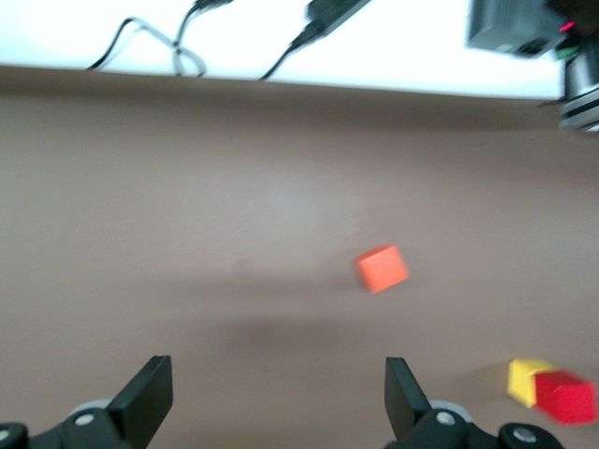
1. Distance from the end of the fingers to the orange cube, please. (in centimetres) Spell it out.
thirty-five centimetres
